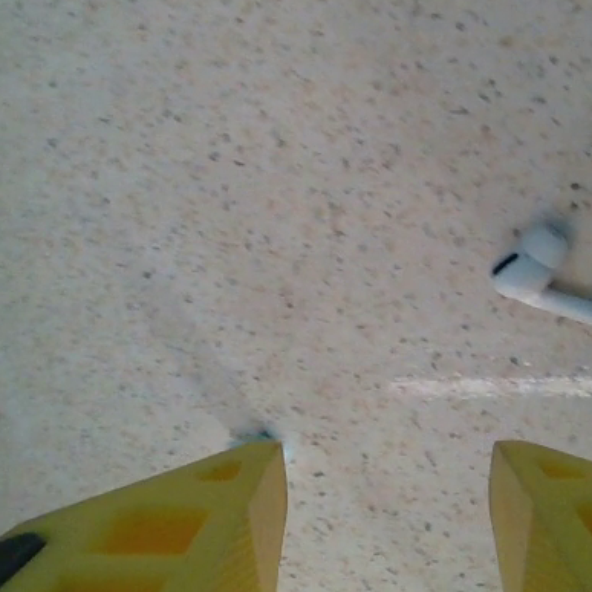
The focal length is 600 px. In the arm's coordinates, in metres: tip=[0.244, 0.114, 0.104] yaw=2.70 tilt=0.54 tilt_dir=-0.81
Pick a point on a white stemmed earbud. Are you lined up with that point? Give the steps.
White stemmed earbud: at (545, 277)
Where the gripper would land: (539, 300)
Error right in the image ~ 0.002 m
Error up in the image ~ 0.008 m
Image right, in the arm's axes = (cos(yaw), sin(yaw)) = (cos(2.70), sin(2.70)) = (-0.904, 0.427)
Image up, in the arm's axes = (-sin(yaw), cos(yaw)) = (-0.427, -0.904)
Move = error right * image right + error up * image up = 0.002 * (-0.904, 0.427) + 0.008 * (-0.427, -0.904) = (-0.005, -0.006) m
Target = tip + move = (0.244, 0.114) + (-0.005, -0.006) = (0.239, 0.108) m
Length of the move = sqrt((-0.005)**2 + (-0.006)**2) = 0.008 m
Lined up (within 0.02 m)? 0.008 < 0.02, so yes
